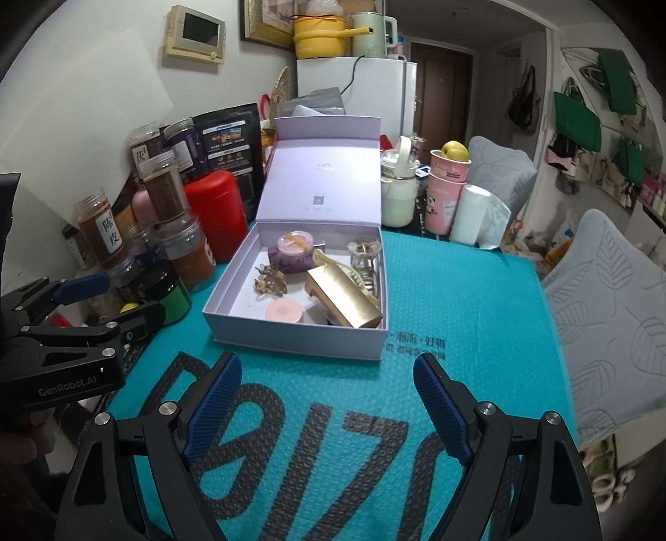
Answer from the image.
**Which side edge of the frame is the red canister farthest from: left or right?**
right

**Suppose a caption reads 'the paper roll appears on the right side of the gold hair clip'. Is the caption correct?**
yes

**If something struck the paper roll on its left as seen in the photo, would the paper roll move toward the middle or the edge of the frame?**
the edge

